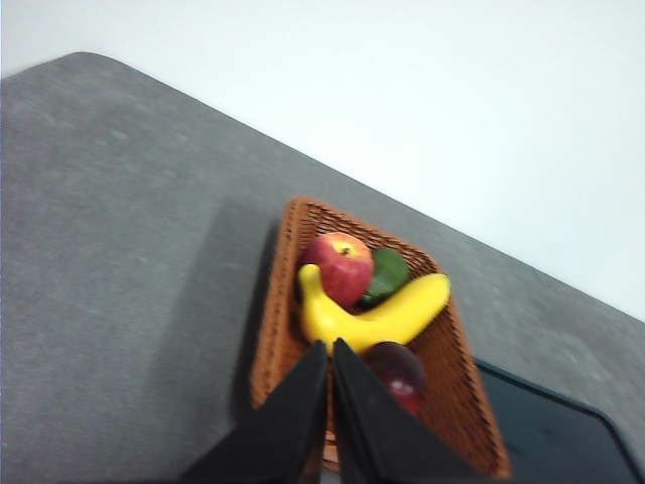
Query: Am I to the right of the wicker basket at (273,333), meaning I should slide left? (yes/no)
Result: yes
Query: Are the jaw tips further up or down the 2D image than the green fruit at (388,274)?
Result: In the 2D image, the jaw tips appear further down.
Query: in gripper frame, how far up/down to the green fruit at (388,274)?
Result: It's 4.7 inches down in the gripper's frame.
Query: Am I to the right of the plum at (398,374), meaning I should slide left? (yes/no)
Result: no
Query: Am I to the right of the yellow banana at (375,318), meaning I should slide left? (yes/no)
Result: no
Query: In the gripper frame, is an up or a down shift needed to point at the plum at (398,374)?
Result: Go down.
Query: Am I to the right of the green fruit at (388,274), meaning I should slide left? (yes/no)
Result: no
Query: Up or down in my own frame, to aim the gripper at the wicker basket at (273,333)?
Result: Go down.
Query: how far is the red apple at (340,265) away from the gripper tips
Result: I estimate 10.8 inches.
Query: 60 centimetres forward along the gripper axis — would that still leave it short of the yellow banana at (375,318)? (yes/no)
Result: no
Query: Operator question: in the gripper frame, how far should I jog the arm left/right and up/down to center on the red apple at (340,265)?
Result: Go 0.3 inches right and 3.4 inches down.
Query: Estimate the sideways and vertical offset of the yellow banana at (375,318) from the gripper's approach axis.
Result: It's 1.5 inches right and 5.1 inches down.
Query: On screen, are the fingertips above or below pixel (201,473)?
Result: In the frame, the fingertips are above pixel (201,473).
